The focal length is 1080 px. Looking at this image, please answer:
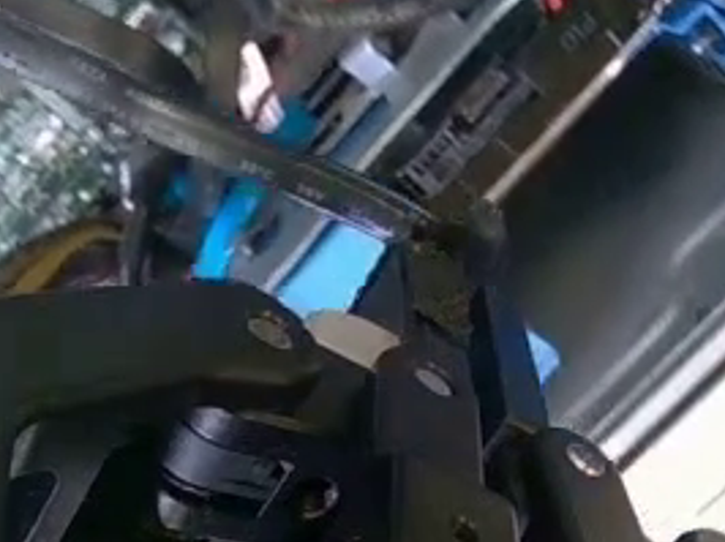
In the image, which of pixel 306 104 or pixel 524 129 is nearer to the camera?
pixel 524 129

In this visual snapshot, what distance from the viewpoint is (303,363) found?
0.108 metres

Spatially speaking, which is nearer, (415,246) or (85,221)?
(415,246)

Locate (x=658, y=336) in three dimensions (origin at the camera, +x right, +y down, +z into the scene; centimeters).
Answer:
(6.1, 1.4, 22.0)

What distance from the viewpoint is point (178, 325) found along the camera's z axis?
0.337 feet

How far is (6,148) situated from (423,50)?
0.493 ft

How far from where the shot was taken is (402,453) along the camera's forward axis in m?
0.100

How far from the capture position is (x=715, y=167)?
0.810ft

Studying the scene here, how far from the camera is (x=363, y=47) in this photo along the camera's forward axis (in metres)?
0.241

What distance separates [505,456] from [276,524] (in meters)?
0.032

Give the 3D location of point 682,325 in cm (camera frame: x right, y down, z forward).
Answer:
(6.5, 1.1, 21.5)

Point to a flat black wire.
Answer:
[83, 64]

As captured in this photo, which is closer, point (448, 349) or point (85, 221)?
point (448, 349)

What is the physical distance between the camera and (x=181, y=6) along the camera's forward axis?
12.42 inches

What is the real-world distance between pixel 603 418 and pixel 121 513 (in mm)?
131

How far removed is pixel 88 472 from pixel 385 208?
7.6 cm

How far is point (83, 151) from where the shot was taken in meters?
0.321

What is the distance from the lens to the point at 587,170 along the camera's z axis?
0.960ft
